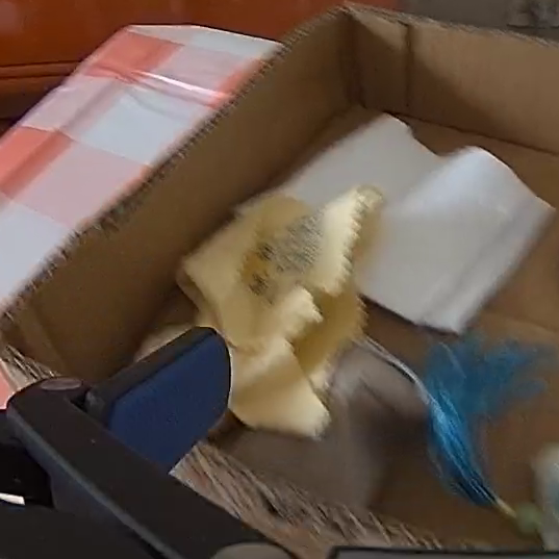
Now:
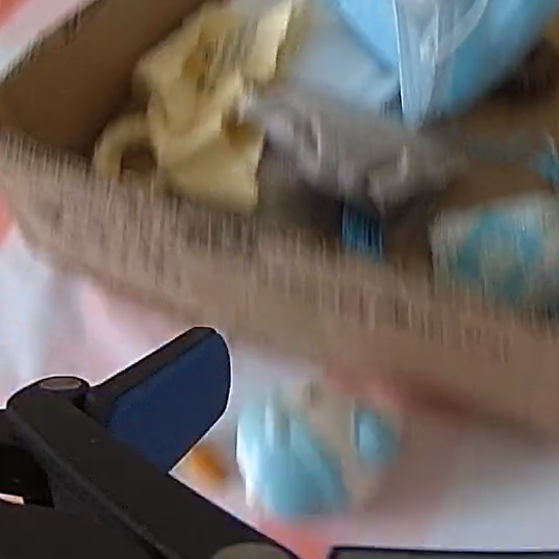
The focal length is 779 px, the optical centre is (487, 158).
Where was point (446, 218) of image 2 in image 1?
[553, 455]
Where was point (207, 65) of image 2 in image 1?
[265, 265]
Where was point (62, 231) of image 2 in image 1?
hidden
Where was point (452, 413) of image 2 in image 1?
out of view
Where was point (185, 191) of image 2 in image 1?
[250, 426]
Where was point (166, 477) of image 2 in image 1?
on the gripper
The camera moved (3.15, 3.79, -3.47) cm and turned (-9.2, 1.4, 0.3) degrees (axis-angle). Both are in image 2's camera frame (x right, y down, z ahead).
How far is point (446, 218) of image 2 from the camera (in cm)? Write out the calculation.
Same point in image 1: (553, 455)
Lens distortion: too large to triangulate
Estimated depth ~ 29.5 cm
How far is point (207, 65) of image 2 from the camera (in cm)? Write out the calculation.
Same point in image 1: (265, 265)
Lens distortion: too large to triangulate
Estimated depth ~ 33.0 cm
